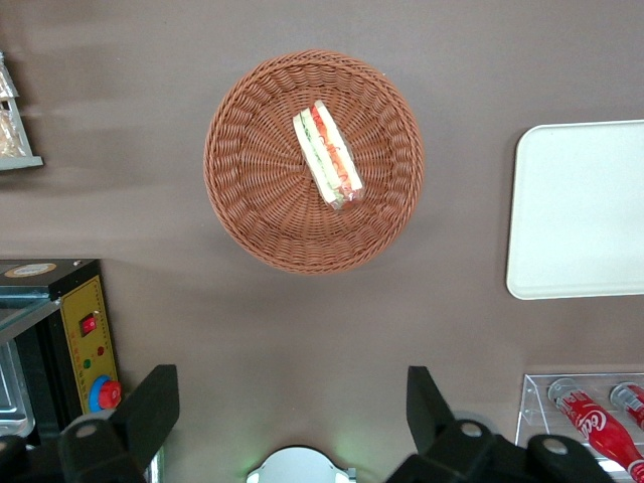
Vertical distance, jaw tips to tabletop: 439 millimeters
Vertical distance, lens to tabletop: 582 millimeters
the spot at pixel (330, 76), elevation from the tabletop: 33 millimeters
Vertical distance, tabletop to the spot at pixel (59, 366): 125 millimeters
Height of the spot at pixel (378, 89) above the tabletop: 54 millimeters
